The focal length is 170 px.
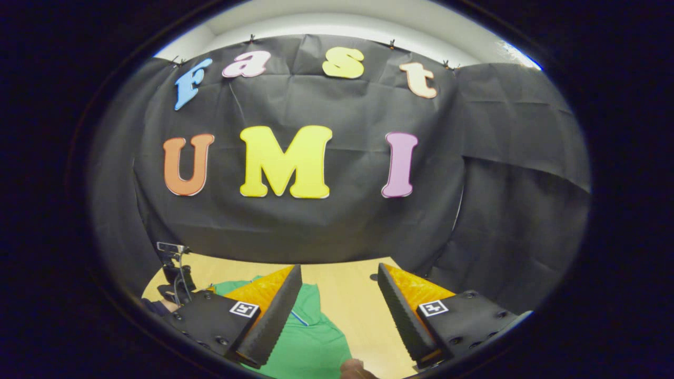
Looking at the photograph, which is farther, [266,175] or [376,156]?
[376,156]

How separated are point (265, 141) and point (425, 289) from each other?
655 mm

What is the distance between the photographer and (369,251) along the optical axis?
762 millimetres

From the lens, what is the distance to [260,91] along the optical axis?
0.52m

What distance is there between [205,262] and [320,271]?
0.55 m

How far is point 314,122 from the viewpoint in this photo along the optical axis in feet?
1.95

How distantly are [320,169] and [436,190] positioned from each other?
0.59 metres

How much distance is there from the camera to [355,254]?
0.75m

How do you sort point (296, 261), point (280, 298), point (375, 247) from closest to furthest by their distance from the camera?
point (280, 298), point (296, 261), point (375, 247)

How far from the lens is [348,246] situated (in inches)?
28.67

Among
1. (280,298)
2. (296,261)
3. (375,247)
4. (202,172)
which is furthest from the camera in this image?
(375,247)

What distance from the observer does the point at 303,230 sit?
0.66 m

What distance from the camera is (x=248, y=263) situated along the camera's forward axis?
627mm

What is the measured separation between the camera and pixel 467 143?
0.69 m

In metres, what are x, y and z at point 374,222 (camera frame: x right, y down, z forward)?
(0.160, 0.138, 0.721)

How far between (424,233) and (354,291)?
50.0cm

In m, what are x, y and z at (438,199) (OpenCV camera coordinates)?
(0.518, 0.027, 0.767)

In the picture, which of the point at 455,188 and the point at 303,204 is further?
the point at 455,188

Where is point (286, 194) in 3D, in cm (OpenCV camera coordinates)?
(-19.4, -0.1, 62.0)

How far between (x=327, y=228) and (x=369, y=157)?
366mm

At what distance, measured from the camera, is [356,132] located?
2.075ft

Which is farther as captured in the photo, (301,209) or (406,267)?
(406,267)

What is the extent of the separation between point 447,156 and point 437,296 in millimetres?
890
